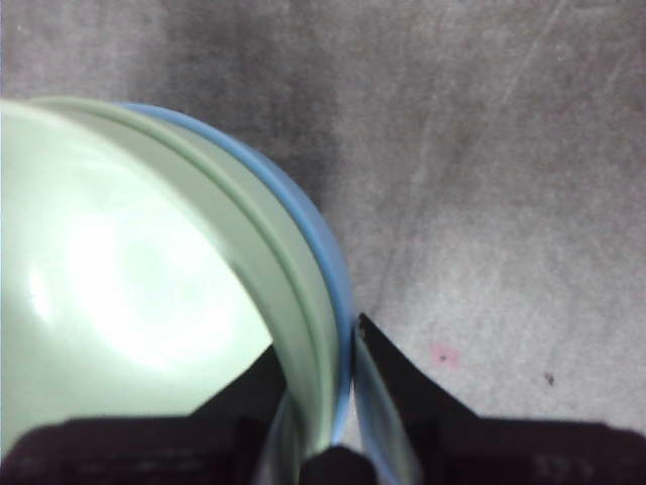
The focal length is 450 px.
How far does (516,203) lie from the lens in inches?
6.10

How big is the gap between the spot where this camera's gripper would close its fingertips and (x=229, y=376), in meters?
0.045

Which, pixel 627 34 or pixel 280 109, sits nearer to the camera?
pixel 627 34

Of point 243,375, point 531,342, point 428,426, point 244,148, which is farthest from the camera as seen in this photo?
point 531,342

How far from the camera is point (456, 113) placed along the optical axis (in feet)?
0.506

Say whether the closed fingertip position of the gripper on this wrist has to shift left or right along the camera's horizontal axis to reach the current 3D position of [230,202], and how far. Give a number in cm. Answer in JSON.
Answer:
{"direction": "left", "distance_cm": 2.1}

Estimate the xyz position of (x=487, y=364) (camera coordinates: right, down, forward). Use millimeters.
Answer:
(57, 46, 168)

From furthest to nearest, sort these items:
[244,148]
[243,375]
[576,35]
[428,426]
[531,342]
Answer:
[531,342], [576,35], [244,148], [243,375], [428,426]

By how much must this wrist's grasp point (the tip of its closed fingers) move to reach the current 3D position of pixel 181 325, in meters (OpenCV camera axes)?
(-0.052, 0.003, 0.024)

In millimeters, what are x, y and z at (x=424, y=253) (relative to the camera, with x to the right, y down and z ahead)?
(34, 4, 166)

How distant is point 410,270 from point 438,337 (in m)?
0.028

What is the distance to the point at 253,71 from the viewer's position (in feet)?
0.558

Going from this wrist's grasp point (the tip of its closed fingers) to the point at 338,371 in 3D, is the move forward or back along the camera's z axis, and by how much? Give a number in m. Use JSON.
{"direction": "back", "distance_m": 0.022}

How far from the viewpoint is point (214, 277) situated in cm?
15.2

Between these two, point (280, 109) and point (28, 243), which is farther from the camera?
point (280, 109)

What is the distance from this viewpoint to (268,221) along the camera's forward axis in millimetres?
97

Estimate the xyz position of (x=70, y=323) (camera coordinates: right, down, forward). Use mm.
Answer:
(-88, 28, 155)

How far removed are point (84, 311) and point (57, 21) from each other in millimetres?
123

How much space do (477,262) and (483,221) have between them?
1.5cm

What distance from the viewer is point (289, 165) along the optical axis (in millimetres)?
173

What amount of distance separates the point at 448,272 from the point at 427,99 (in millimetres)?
61

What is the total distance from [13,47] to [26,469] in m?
0.207

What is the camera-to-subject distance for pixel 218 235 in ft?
0.277

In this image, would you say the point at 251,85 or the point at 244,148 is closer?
the point at 244,148

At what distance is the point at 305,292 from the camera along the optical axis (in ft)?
0.321

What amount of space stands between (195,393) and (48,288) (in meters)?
0.059

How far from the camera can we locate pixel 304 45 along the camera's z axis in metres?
0.164
